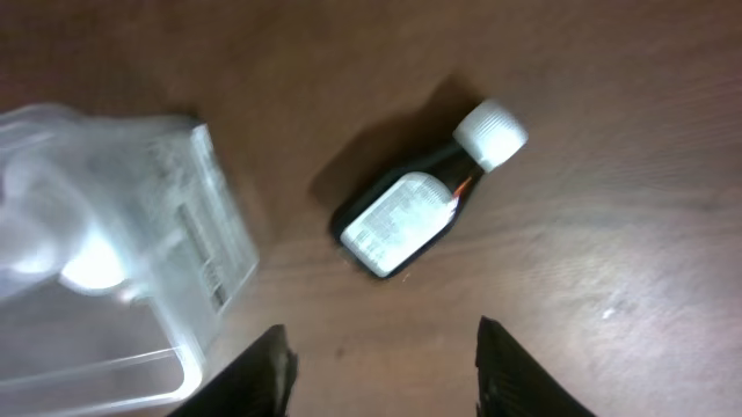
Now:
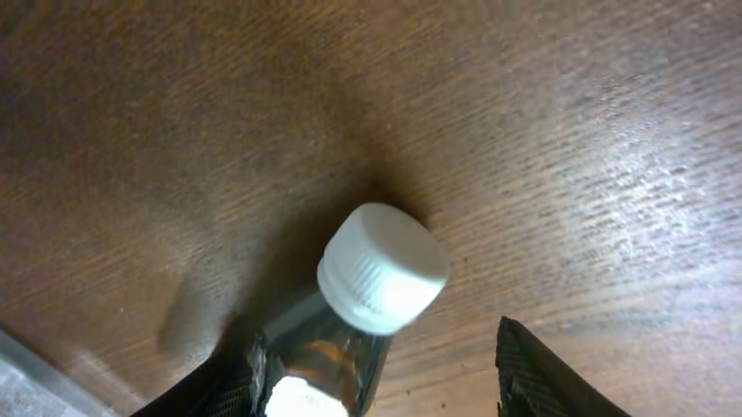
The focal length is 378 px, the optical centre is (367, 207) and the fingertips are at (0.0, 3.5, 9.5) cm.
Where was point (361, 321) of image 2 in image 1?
[477, 154]
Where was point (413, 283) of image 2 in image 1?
[509, 135]
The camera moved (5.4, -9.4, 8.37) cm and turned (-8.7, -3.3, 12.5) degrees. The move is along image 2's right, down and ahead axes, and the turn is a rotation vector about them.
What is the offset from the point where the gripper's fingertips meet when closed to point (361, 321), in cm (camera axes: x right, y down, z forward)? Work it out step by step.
In image 1: (477, 154)
Lens distortion: small
Without the rotation = (477, 154) rotated by (8.7, 3.3, -12.5) degrees = (484, 66)
Shift in y = 66 − 321 = -255 px
Pixels from centre = 66 − 207 = -141 px
Depth = (focal length × move down − pixels from centre × move ahead) / shift = (378 × (-9.4) − (-141) × 8.37) / (-255) = (-3553.2 − (-1180.17)) / (-255) = -2373.03 / (-255) = 9.3 cm
Right of the camera = (x − centre x) × depth / focal length = (361 − 367) × 9.3 / 378 = -0.1 cm
Down from the camera = (y − centre y) × depth / focal length = (321 − 207) × 9.3 / 378 = 2.8 cm
From the fingertips = (right, down, depth) − fingertips = (-0.1, 2.8, 9.3) − (0.0, 3.5, 9.5) = (-0.1, -0.7, -0.2) cm
If I closed now, would that point be between the fingertips? yes
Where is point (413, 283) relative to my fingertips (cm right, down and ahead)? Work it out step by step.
In image 1: (509, 135)
Lens distortion: small
Without the rotation = (509, 135) rotated by (8.7, 3.3, -12.5) degrees = (515, 37)
Shift in y = 37 − 283 = -246 px
Pixels from centre = 37 − 207 = -170 px
Depth = (focal length × move down − pixels from centre × move ahead) / shift = (378 × (-9.4) − (-170) × 8.37) / (-246) = (-3553.2 − (-1422.9)) / (-246) = -2130.3 / (-246) = 8.7 cm
Right of the camera = (x − centre x) × depth / focal length = (413 − 367) × 8.7 / 378 = 1.1 cm
Down from the camera = (y − centre y) × depth / focal length = (283 − 207) × 8.7 / 378 = 1.7 cm
From the fingertips = (right, down, depth) − fingertips = (1.1, 1.7, 8.7) − (0.0, 3.5, 9.5) = (1.1, -1.8, -0.8) cm
If I closed now, would that point be between the fingertips? no
